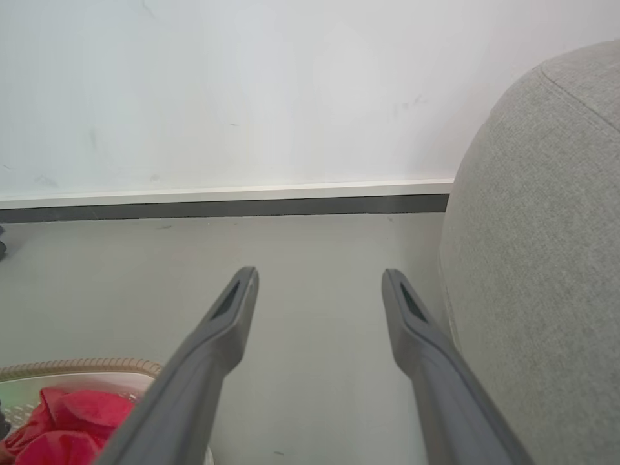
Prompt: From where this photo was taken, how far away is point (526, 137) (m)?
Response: 0.200

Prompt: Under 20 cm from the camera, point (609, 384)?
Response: Yes

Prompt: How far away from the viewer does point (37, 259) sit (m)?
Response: 0.662

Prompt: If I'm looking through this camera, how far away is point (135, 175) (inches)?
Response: 25.5

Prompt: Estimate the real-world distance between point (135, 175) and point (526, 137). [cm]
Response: 66.5

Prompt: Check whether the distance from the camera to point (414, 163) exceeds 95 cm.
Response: No

